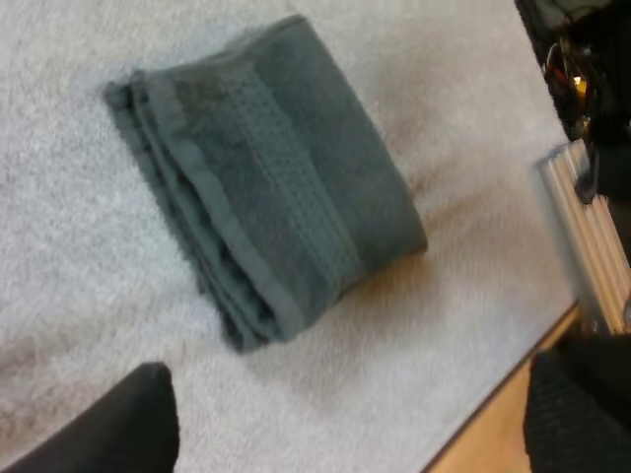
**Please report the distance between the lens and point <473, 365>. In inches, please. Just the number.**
16

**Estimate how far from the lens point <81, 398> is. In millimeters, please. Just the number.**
244

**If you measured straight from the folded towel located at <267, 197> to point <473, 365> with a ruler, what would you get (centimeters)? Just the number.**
20

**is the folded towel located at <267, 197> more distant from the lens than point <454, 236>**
No.

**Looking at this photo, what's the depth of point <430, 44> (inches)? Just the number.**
17

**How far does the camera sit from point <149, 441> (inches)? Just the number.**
3

